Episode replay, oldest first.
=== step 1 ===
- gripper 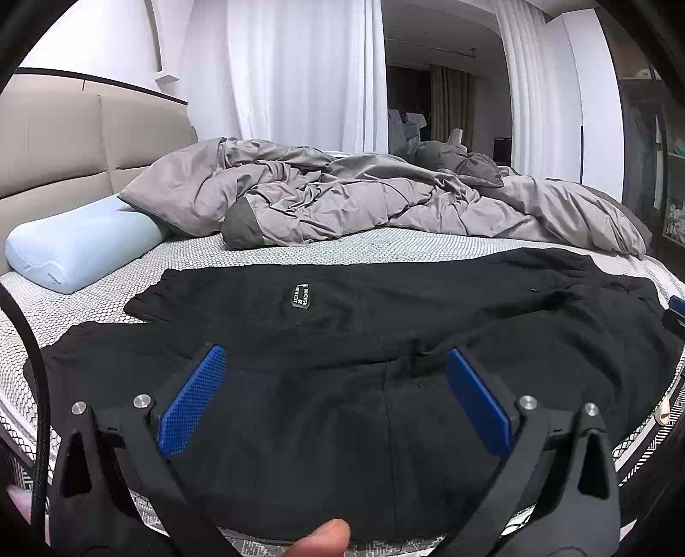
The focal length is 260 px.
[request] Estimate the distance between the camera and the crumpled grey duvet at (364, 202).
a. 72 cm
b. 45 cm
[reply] a. 72 cm
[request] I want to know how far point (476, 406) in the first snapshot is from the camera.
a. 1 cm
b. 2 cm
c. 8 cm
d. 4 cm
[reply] c. 8 cm
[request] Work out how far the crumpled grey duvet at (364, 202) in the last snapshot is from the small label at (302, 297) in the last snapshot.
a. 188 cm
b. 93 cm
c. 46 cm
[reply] c. 46 cm
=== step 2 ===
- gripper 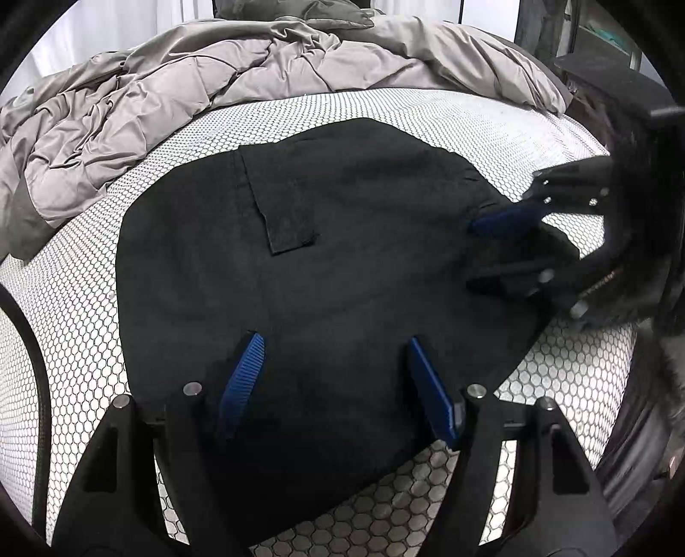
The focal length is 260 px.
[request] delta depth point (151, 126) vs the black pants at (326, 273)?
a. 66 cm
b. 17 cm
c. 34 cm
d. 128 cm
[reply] b. 17 cm
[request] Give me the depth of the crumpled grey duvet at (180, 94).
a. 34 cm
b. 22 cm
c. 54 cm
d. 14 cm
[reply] a. 34 cm
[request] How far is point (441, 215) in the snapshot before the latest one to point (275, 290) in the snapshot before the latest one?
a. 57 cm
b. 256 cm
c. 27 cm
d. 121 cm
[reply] a. 57 cm
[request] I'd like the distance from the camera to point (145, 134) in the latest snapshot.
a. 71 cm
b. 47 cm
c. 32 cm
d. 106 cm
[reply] c. 32 cm
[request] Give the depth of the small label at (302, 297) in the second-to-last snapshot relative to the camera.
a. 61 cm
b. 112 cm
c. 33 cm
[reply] c. 33 cm
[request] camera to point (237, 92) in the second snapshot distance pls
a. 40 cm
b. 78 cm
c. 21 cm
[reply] a. 40 cm
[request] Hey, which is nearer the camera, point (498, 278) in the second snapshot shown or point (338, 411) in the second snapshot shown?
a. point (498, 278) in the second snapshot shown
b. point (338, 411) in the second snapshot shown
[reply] b. point (338, 411) in the second snapshot shown
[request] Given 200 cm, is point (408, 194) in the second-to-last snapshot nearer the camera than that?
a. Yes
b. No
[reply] a. Yes
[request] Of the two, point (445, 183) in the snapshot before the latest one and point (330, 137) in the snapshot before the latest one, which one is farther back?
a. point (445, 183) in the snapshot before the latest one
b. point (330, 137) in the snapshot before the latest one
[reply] b. point (330, 137) in the snapshot before the latest one
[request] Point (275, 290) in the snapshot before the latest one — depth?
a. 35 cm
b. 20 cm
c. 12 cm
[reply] a. 35 cm
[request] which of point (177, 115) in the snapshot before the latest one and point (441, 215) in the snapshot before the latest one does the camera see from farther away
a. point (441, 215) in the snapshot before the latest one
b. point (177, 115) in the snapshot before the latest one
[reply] b. point (177, 115) in the snapshot before the latest one
